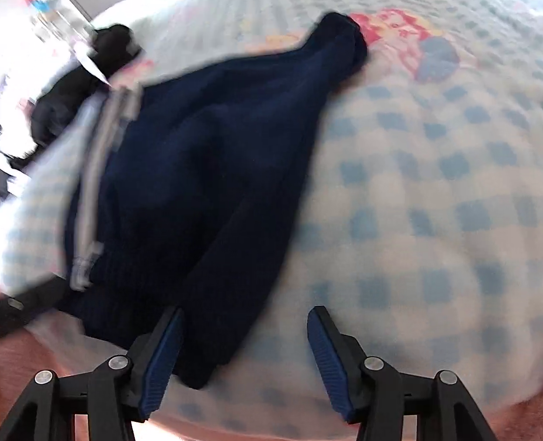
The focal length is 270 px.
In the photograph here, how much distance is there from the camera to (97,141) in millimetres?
195

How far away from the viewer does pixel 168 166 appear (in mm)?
133

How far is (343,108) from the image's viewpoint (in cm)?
15.5

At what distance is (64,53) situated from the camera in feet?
1.035

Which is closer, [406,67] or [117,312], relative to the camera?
[117,312]

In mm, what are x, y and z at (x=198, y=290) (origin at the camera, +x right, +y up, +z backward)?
(-31, -29, -109)

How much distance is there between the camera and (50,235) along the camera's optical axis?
0.200 metres

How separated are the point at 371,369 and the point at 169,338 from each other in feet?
0.225

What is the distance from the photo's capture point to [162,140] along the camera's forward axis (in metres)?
0.156

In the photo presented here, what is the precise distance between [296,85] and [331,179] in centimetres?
7.4

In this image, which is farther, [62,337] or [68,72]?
[68,72]

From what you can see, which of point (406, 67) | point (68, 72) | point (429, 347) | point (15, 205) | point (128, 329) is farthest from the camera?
point (68, 72)

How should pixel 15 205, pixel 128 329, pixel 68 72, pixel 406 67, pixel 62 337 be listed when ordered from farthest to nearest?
pixel 68 72, pixel 15 205, pixel 406 67, pixel 62 337, pixel 128 329

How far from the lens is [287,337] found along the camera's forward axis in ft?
0.344

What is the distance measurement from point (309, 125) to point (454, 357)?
5.17 inches

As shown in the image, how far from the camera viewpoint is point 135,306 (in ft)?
0.381

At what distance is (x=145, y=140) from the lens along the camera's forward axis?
6.49 inches

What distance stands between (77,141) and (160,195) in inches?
10.64

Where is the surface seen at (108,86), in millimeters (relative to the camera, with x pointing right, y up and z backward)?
(-262, 232, -352)

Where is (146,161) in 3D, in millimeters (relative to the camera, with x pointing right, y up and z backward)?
(-73, 36, -146)

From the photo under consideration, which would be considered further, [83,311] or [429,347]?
[83,311]

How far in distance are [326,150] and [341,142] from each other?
1.0cm

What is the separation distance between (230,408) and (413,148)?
15.5 centimetres
